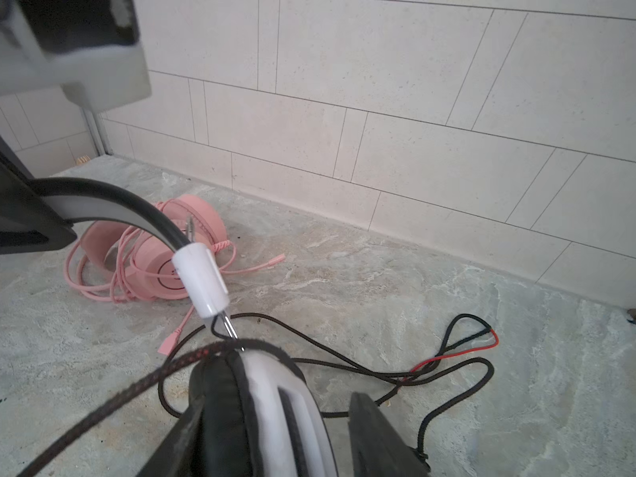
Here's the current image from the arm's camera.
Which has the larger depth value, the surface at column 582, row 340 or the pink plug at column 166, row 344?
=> the surface at column 582, row 340
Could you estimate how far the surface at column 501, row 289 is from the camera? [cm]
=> 49.2 cm
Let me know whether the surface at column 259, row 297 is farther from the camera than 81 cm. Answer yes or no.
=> no
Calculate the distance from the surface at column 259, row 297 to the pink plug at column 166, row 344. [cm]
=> 13.4 cm
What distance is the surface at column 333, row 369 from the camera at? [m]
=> 0.319 m
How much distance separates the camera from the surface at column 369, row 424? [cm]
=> 7.6 cm
